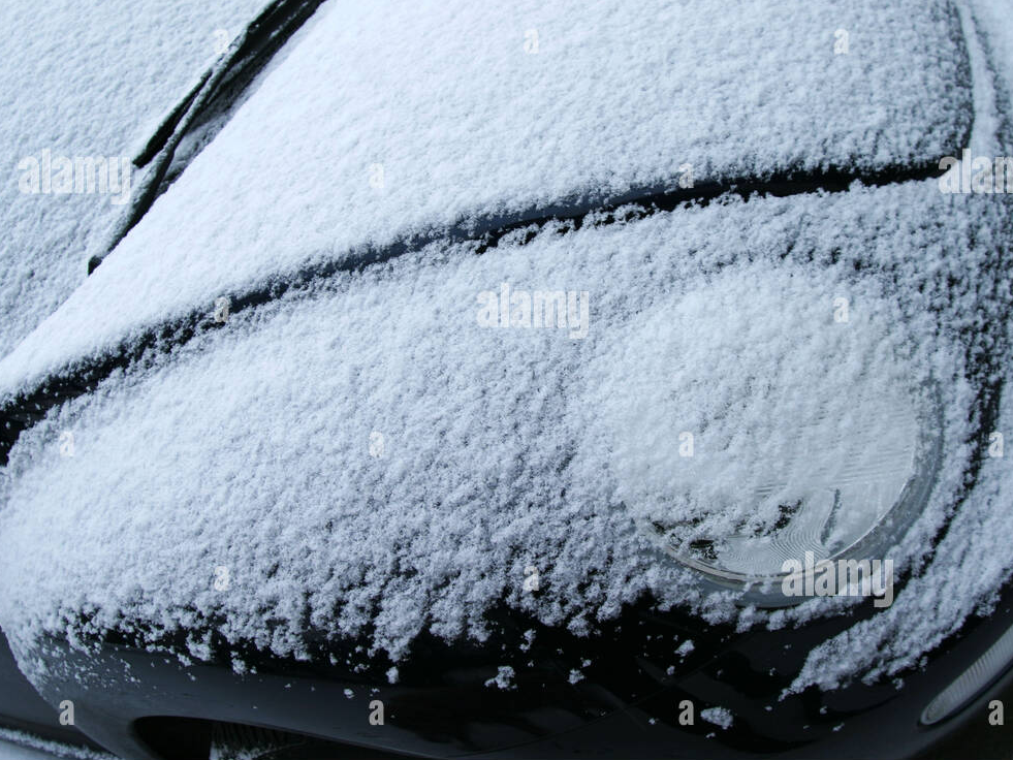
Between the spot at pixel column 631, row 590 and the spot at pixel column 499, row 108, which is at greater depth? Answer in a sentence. In terms of distance to the camera, between the spot at pixel column 631, row 590 and the spot at pixel column 499, row 108 the larger belongs to the spot at pixel column 499, row 108.
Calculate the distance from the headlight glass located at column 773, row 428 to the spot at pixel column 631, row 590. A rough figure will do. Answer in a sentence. Going straight from the headlight glass located at column 773, row 428 to the spot at pixel column 631, row 590 covers 17cm.
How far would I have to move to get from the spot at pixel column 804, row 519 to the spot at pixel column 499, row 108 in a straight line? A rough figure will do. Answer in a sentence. The estimated distance from the spot at pixel column 499, row 108 to the spot at pixel column 804, row 519 is 47cm.
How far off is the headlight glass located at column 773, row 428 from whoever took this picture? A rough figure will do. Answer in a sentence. The depth of the headlight glass located at column 773, row 428 is 94cm.
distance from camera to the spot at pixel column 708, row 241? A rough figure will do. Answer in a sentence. Relative to the camera, the spot at pixel column 708, row 241 sits at a depth of 101cm.
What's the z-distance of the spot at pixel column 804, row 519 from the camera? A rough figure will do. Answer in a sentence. The spot at pixel column 804, row 519 is at a depth of 94cm.
